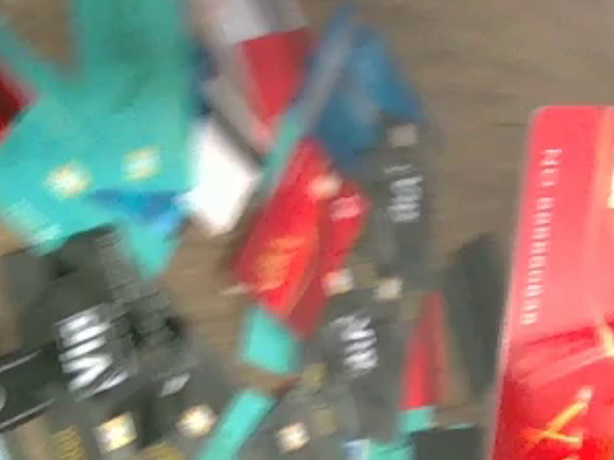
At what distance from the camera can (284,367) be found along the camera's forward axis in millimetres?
370

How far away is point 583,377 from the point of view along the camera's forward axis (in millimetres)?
140

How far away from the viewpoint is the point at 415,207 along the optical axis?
0.46m

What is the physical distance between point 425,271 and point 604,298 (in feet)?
1.06

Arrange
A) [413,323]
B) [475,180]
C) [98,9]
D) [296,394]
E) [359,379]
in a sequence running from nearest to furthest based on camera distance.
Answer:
[98,9]
[296,394]
[359,379]
[413,323]
[475,180]

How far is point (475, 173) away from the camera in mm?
519

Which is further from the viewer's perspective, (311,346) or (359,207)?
(359,207)

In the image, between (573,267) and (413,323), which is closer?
(573,267)

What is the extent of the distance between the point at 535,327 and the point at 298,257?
10.06 inches

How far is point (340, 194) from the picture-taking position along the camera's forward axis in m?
0.41

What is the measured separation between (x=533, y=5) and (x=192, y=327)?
1.302 feet

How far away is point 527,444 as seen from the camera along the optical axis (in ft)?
0.45

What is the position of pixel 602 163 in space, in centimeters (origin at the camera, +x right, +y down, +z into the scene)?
(4.6, -1.0, 13.0)

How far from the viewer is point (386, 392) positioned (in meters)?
0.42

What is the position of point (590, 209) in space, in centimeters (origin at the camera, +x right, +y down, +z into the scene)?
(4.5, -0.3, 13.1)

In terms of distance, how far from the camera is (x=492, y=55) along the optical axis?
0.55 m

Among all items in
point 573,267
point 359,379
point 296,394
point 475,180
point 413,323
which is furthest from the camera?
point 475,180

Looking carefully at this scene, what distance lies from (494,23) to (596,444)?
45.2cm

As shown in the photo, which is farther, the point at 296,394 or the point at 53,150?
the point at 296,394

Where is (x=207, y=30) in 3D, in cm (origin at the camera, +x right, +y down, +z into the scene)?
(-4.4, -8.6, 35.9)

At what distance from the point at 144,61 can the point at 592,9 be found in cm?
47.2

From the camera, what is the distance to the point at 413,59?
0.48 meters

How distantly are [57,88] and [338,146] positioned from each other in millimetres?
159
